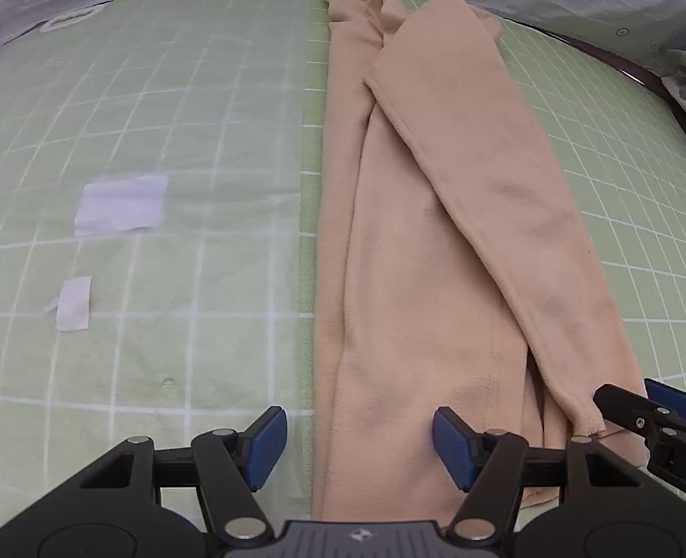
What's the distance from my viewpoint to the point at x=681, y=313? Round it.
24 centimetres.
depth of the point at x=140, y=222
Round it.
19 centimetres.
distance from the point at x=238, y=268 to the point at x=681, y=313? Round it.
35 centimetres.
Need to know the nearer one: the point at x=238, y=268 or the point at x=581, y=448.
The point at x=581, y=448.
How far into the scene is the point at x=373, y=430, counting from the camera? Round it.
15 centimetres.
How far does the camera sit from the point at x=338, y=413? Round it.
15 centimetres.
